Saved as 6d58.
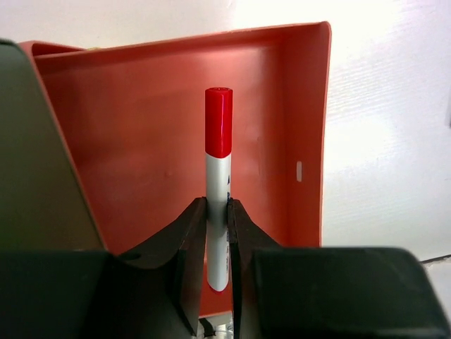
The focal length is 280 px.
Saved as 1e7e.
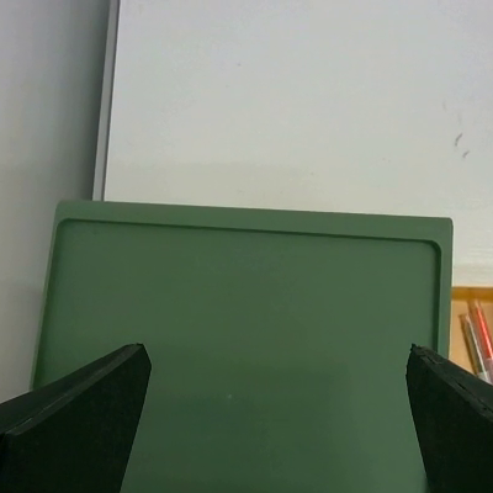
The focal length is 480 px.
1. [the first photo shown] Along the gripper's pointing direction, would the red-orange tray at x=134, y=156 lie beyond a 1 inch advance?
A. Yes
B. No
A.
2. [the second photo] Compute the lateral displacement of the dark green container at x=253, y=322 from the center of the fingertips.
Left by 0.5 inches
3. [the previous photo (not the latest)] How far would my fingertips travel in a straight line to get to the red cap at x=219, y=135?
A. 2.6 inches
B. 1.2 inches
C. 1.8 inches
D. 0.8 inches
C.
